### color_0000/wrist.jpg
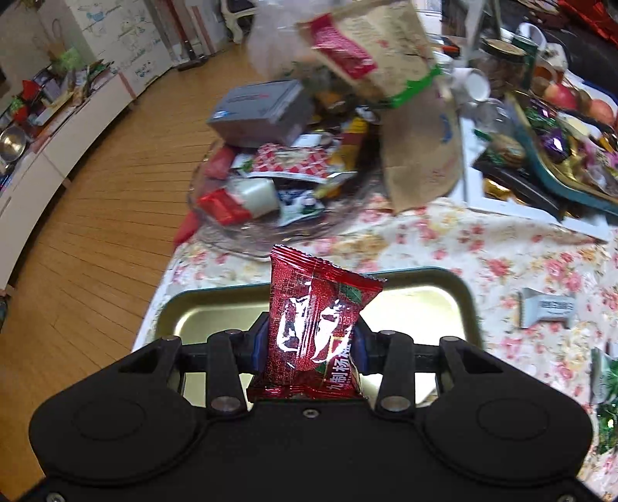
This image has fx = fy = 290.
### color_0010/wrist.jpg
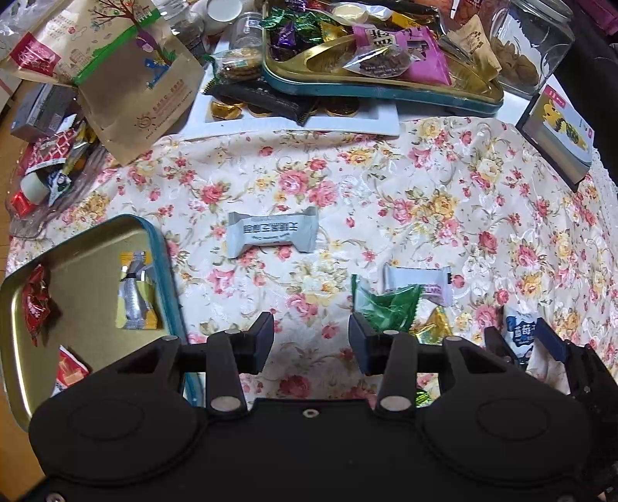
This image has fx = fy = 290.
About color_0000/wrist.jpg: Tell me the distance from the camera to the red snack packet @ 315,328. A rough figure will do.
~12cm.
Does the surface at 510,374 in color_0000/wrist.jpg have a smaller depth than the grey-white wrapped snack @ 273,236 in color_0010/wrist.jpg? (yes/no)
Yes.
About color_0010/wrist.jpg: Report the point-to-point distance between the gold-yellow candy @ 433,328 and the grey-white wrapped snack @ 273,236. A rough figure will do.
~15cm.
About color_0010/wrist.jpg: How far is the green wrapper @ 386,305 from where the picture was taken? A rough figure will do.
~21cm.
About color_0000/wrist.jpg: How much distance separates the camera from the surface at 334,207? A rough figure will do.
~30cm.
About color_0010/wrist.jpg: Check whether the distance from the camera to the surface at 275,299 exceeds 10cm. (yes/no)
Yes.
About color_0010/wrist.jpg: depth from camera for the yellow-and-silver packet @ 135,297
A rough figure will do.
~22cm.
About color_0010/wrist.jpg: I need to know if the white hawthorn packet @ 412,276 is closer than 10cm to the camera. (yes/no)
No.
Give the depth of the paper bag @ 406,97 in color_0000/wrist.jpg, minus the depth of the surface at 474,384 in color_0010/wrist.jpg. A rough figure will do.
17cm.
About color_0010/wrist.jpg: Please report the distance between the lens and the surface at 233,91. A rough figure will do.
~27cm.
